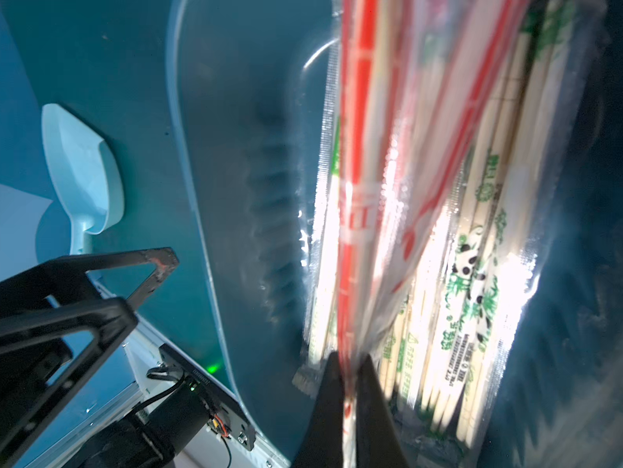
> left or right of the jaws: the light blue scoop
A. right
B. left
B. left
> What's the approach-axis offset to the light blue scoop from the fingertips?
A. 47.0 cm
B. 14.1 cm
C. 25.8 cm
C. 25.8 cm
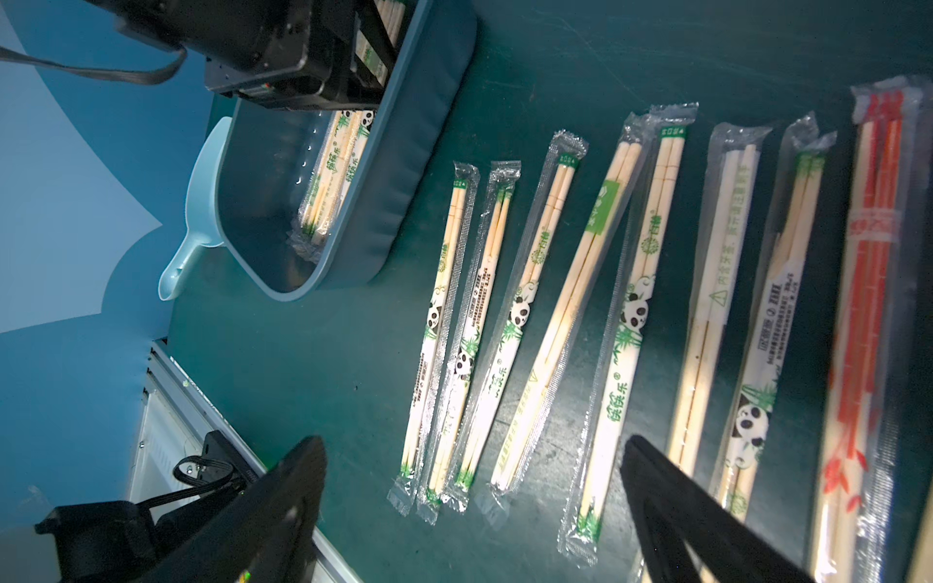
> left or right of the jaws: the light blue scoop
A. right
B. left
B. left
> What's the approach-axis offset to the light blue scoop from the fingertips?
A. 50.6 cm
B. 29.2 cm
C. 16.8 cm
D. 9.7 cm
B. 29.2 cm
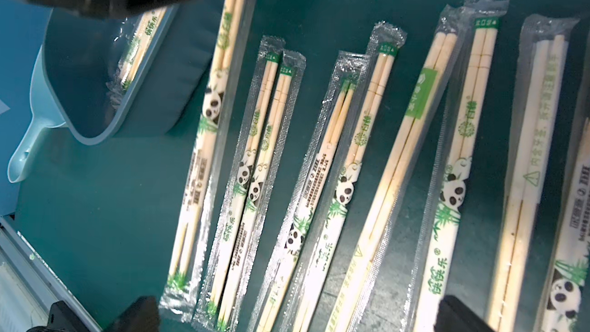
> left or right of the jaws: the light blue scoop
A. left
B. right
A. left
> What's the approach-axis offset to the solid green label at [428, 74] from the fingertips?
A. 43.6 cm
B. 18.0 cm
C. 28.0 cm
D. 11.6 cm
D. 11.6 cm
